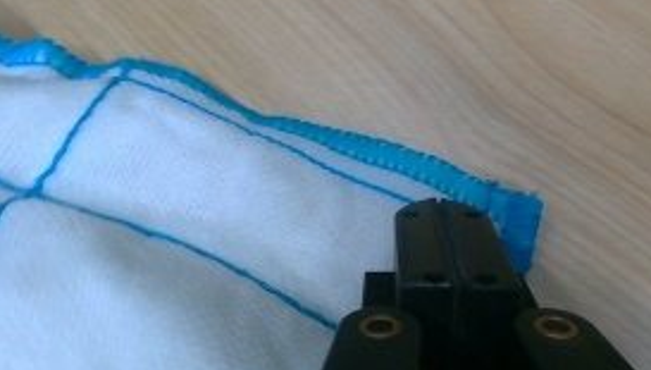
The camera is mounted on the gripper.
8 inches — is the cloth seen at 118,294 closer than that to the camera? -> Yes.
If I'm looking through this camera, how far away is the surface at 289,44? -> Roughly 5.4 inches.
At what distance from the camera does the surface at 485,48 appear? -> Roughly 5.1 inches.
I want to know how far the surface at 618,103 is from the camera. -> Roughly 4.7 inches.
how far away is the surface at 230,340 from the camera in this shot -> Roughly 3.6 inches.
